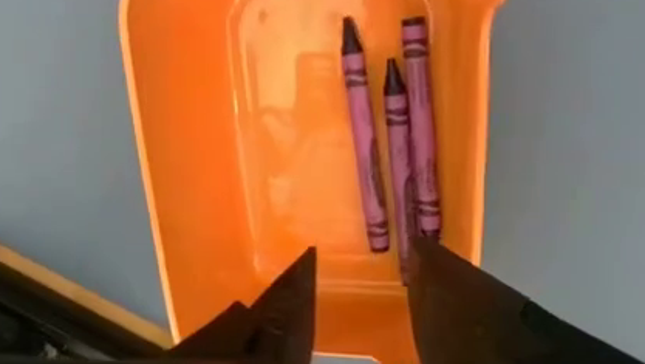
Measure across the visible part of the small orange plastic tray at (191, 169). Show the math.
True size ≈ 10.4 cm
Edges: (135, 128), (486, 164)
Size in pixels = √((486 - 135)² + (164 - 128)²) = 353 px
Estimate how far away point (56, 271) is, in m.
0.254
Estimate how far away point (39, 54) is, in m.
0.216
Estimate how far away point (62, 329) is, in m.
0.239
